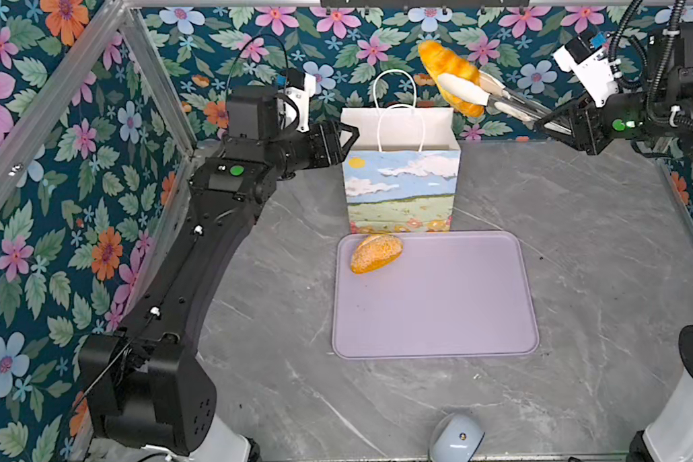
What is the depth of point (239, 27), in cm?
101.6
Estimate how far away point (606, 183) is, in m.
1.149
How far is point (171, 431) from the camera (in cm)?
45.1
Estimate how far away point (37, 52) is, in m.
0.771
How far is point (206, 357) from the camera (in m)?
0.904
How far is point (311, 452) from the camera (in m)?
0.805
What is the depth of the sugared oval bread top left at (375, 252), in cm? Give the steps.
True span ≈ 11.2 cm
Edges: (350, 264), (400, 239)
Span in pixels = √((400 − 350)² + (264 − 239)²) = 56 px
Focal length ≈ 490 px
Depth = focal length × true span / span in pixels = 490 × 11.2 / 56 = 98.0 cm
